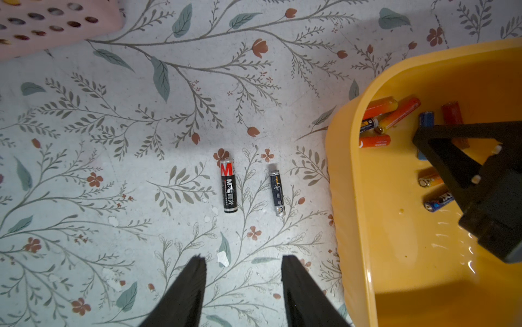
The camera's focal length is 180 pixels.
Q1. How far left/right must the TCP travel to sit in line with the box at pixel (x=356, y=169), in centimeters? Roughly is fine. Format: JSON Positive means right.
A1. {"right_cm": 7}

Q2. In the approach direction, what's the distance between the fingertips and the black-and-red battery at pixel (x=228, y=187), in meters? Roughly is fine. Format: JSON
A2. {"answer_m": 0.08}

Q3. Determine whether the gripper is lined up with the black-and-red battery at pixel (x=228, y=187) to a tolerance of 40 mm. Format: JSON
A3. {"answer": true}

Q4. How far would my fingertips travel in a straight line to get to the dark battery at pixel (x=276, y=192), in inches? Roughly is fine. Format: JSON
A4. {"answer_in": 4}

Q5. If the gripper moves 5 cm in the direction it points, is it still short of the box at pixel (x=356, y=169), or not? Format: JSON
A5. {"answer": false}

